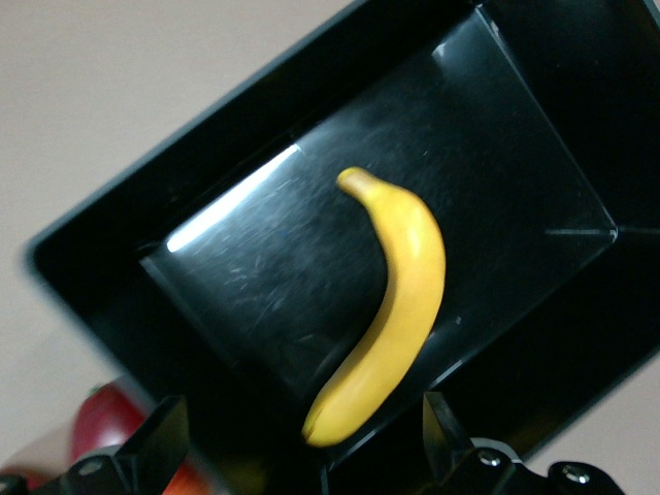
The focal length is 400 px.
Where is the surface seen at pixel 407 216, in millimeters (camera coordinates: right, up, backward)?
(49, 23, -261)

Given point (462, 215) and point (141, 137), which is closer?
point (141, 137)

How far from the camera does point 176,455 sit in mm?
139

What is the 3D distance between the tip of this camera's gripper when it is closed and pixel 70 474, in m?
0.085

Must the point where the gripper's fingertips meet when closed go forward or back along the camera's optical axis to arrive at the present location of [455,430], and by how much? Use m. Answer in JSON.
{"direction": "back", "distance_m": 0.044}

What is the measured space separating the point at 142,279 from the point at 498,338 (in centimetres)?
26.3

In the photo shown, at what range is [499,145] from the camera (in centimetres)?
29.8

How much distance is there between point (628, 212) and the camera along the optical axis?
300mm

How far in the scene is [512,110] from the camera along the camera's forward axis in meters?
0.297

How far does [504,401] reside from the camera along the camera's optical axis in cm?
25.7

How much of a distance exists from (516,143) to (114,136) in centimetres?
28.8

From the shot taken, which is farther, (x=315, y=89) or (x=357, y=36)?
(x=315, y=89)

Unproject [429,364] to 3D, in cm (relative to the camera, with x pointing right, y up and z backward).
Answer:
(7.4, -8.7, -30.8)

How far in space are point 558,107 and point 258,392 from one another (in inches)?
11.84

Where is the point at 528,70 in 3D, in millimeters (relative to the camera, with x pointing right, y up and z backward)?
(142, 132, -289)

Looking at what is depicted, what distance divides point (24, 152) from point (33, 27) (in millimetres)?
81

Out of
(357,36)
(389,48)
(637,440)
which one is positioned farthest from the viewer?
(637,440)

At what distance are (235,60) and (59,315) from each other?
0.215 meters

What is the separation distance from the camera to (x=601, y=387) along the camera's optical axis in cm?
21.9

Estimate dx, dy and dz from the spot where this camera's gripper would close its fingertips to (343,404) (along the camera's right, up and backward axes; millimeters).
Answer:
(17, -40, -101)

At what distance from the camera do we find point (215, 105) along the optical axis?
17.5 cm

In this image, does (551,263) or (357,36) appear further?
(551,263)

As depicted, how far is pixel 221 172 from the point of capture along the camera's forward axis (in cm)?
25.9

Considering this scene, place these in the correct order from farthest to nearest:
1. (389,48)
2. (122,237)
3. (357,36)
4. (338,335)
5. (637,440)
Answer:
(637,440), (338,335), (389,48), (122,237), (357,36)

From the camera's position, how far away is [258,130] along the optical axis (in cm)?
23.5

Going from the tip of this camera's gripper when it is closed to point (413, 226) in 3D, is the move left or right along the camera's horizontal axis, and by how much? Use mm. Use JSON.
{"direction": "right", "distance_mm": 62}

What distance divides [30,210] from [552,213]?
1.239 feet
